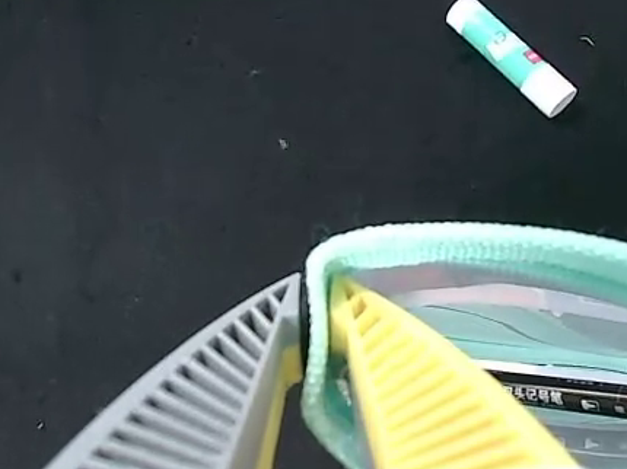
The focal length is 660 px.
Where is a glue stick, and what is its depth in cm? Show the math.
Location: (509, 56)
Edge pixels: (452, 4), (566, 106)
Apparent size = sqrt((566 - 452)^2 + (106 - 4)^2) = 153 px
True size ≈ 6.9 cm
Distance = focal length * true size / apparent size = 660 * 6.9 / 153 = 29.8 cm
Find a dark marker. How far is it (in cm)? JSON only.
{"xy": [616, 402], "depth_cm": 21.5}
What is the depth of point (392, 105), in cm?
29.8
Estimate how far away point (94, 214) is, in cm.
29.0
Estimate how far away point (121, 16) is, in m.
0.31
